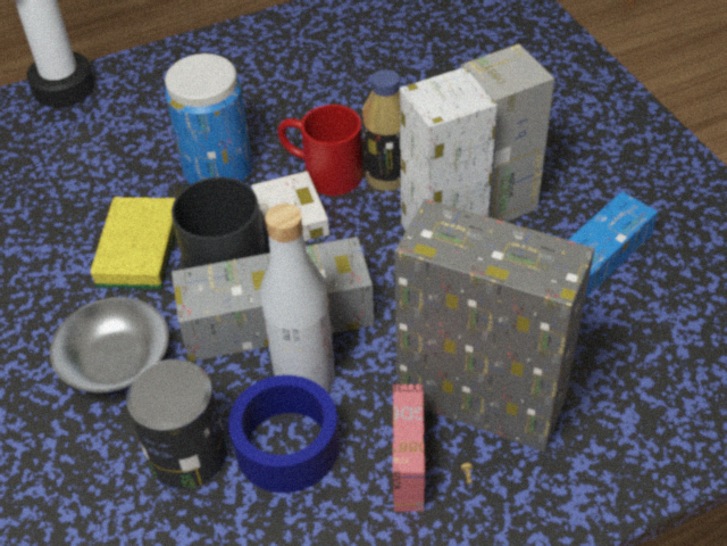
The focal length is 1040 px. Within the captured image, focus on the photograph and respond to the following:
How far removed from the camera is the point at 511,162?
3.624ft

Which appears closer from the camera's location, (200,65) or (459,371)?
(459,371)

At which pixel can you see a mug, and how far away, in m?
[217,217], 1.139 m

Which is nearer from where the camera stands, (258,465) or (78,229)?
(258,465)

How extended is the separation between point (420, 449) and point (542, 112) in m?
0.39

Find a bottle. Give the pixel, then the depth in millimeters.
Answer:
(383, 132), 1147 millimeters

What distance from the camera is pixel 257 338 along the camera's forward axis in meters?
1.06

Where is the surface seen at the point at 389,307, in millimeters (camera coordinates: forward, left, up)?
(1099, -27, -37)

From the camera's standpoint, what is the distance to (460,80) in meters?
1.03

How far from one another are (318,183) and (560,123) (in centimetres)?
31.6

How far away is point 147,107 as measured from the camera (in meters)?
1.33

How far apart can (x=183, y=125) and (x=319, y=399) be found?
369 mm

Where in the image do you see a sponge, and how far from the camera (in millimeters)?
(135, 245), 1135 millimeters

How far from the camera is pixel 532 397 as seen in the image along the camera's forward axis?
0.92 metres

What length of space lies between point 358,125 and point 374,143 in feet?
0.09

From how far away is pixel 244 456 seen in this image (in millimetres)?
933

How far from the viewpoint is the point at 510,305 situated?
2.768 feet

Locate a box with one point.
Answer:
(408, 447)

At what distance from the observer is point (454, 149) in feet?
3.38

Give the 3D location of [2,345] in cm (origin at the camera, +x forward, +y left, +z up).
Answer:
(108.4, 37.6, -7.5)
